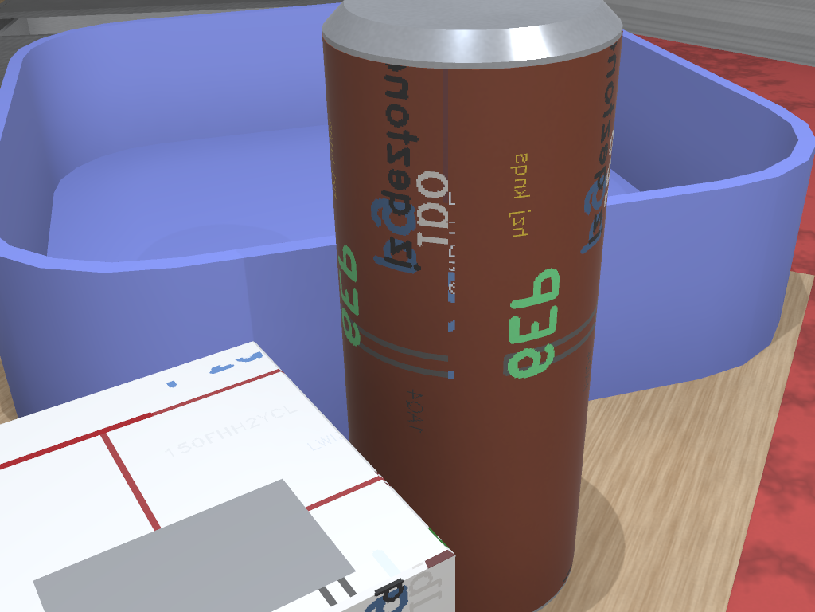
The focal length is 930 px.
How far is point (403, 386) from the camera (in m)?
0.177
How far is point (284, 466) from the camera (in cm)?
14.7
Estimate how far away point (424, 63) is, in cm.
14.4
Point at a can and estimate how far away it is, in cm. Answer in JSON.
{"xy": [473, 266], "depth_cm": 16.0}
